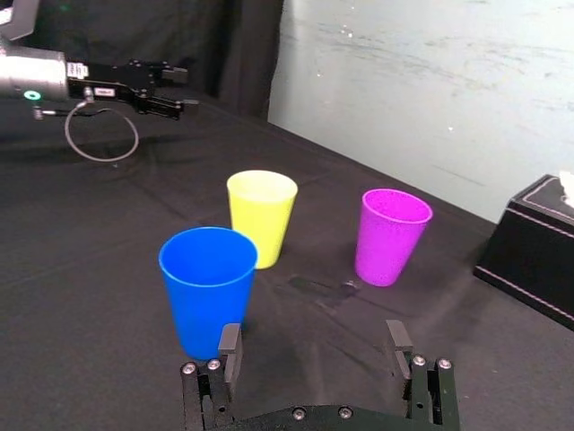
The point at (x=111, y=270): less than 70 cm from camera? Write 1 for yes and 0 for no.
1
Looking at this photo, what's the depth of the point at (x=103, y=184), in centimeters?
45 cm
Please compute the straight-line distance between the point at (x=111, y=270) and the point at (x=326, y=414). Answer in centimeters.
27 cm
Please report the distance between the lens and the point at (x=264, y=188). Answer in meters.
0.36 m
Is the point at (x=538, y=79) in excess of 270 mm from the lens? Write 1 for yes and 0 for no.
1
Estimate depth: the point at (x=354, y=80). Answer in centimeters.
89 cm
